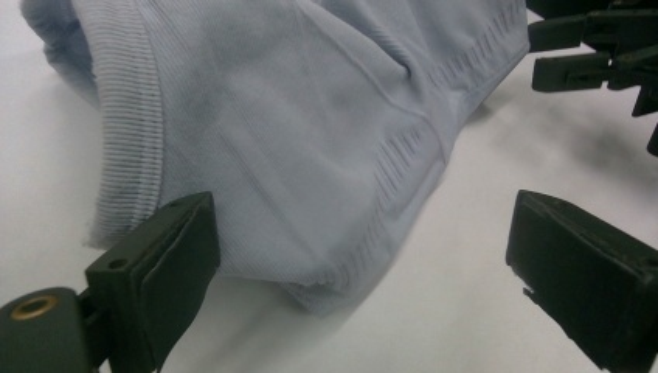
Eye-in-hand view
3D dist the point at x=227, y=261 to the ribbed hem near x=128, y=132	4.7 centimetres.
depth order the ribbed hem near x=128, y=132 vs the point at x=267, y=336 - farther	The point at x=267, y=336.
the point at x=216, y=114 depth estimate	11.1 centimetres.
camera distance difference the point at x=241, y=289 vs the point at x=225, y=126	3.8 centimetres.
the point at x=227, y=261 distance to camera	10.5 centimetres.
